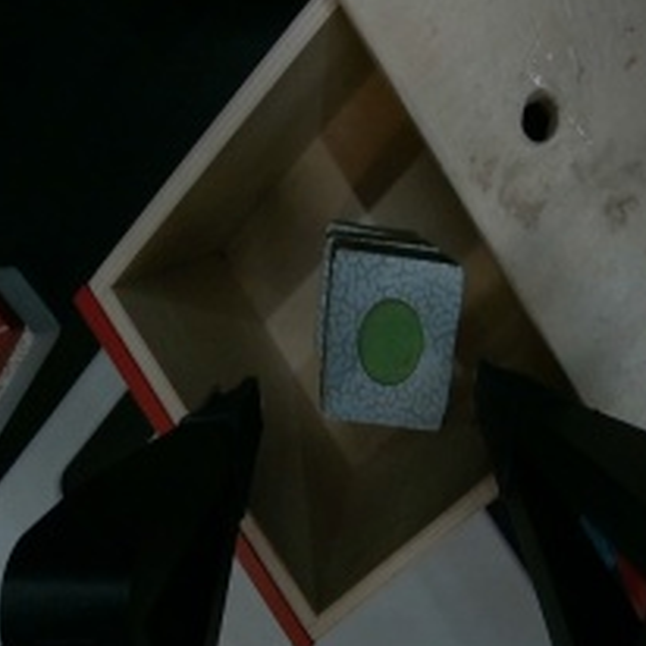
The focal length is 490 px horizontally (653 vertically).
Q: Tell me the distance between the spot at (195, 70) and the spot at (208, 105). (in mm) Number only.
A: 14
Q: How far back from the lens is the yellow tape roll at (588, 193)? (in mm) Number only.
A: No yellow tape roll visible.
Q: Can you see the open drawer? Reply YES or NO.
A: YES.
